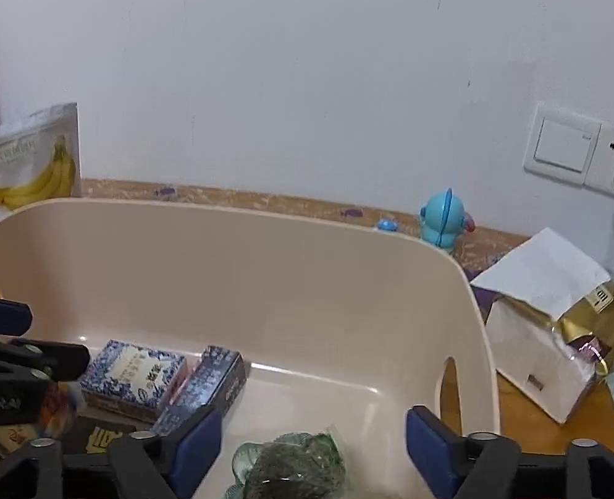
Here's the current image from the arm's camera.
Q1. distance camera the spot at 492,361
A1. 17.4 centimeters

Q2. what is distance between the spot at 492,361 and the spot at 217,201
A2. 46.3 centimeters

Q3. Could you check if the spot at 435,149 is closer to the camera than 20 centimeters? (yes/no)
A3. no

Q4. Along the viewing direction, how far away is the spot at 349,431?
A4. 27.9 centimeters

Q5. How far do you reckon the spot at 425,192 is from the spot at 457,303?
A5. 36.5 centimeters

